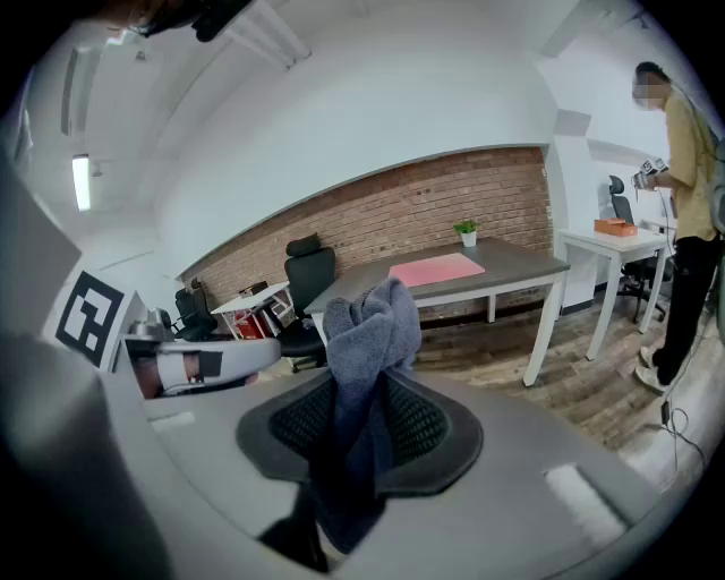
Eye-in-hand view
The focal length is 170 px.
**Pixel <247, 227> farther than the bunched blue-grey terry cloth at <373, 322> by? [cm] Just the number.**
141.6

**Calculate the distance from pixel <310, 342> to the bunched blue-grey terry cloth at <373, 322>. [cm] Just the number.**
108.0

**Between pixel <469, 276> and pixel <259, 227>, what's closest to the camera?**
pixel <469, 276>

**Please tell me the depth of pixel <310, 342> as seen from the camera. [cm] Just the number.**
105.2

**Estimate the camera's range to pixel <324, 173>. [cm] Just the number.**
117.8

